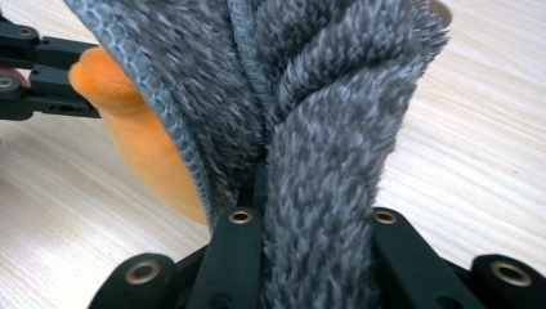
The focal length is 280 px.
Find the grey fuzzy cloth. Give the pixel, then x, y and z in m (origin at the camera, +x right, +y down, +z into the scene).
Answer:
[309, 97], at (0.011, -0.016, 0.080)

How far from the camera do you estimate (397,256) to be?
0.06 metres

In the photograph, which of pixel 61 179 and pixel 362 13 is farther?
pixel 61 179

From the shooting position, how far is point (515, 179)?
20.5 cm

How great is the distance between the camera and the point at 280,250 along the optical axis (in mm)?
66

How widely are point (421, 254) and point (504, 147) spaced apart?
0.21 metres

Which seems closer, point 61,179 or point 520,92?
point 61,179

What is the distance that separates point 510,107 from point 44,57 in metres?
0.33

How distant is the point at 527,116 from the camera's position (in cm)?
22.8

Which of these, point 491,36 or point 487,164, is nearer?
point 487,164

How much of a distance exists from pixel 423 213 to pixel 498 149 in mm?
86

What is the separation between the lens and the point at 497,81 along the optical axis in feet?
0.80

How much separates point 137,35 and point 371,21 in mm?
60

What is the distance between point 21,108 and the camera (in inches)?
5.07

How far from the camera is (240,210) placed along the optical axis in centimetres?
7.9

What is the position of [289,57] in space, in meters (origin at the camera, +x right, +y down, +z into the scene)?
(0.005, -0.029, 0.085)

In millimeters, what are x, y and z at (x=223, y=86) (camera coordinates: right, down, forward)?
(-16, -21, 89)

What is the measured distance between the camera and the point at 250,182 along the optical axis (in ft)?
0.35
